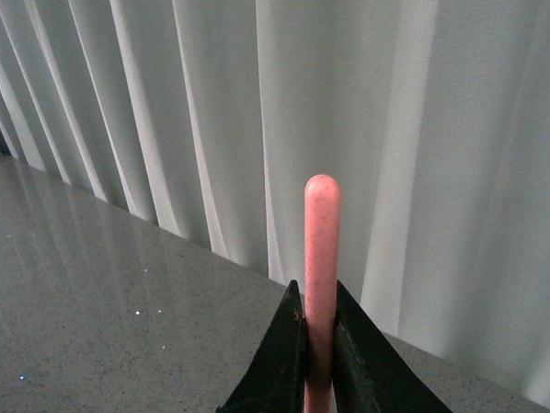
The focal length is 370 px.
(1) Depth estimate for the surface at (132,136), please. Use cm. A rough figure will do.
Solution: 66
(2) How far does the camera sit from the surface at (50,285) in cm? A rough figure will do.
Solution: 59
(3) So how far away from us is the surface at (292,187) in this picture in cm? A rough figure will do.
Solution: 48
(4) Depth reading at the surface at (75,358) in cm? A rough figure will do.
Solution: 46
